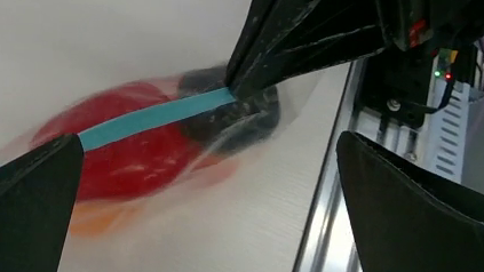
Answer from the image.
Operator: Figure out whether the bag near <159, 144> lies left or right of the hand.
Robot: Confirmed: left.
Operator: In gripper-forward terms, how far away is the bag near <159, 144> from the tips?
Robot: Still 5.9 cm.
